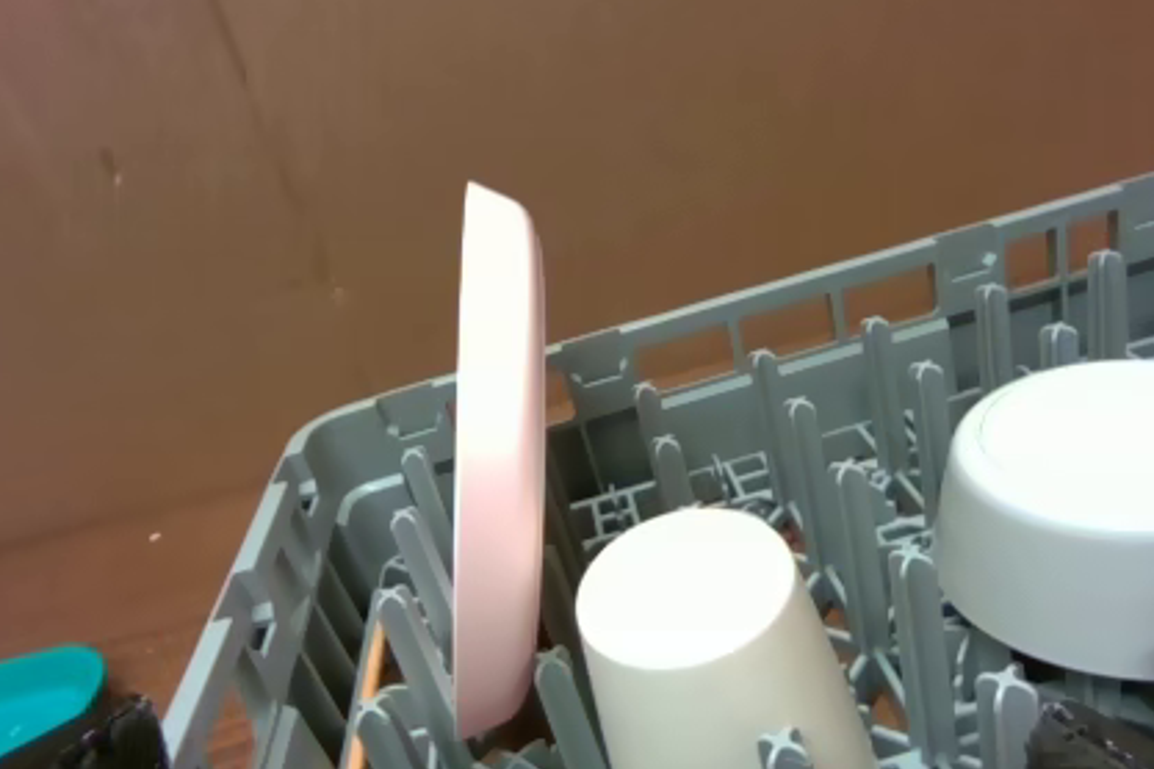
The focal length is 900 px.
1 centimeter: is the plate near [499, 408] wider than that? yes
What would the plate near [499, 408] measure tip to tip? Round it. 6 inches
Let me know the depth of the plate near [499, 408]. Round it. 9 inches
